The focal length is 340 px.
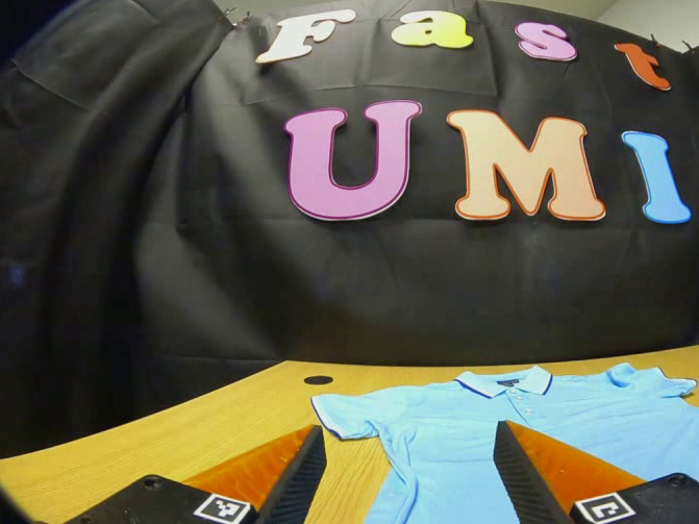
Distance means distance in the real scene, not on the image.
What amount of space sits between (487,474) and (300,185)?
665 millimetres

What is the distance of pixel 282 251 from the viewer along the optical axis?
2.306ft

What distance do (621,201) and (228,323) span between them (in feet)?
3.048

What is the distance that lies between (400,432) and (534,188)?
1.888 feet

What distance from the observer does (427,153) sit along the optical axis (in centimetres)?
64.9

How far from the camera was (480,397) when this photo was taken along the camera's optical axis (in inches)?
15.66

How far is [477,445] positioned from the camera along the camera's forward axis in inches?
9.59

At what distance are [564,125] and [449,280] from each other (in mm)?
490

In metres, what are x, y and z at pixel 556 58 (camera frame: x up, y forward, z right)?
(0.638, 0.596, 0.497)

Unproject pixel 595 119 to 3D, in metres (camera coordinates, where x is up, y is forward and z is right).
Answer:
(0.409, 0.562, 0.551)

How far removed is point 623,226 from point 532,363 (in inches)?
15.47

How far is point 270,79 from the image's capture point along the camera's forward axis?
75.4cm

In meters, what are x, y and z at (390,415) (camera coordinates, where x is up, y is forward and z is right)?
(-0.207, 0.358, 0.042)

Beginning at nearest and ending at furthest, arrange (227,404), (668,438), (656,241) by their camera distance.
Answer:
(668,438), (227,404), (656,241)

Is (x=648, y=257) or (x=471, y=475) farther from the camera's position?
(x=648, y=257)

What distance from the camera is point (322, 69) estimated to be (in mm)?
729

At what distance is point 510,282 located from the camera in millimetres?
593

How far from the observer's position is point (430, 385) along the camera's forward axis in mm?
469

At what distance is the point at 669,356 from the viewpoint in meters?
0.400

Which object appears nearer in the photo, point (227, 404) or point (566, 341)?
point (227, 404)

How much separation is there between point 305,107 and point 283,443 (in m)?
0.790

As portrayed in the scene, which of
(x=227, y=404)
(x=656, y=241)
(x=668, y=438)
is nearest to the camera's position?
(x=668, y=438)

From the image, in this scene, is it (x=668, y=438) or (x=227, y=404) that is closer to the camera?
(x=668, y=438)
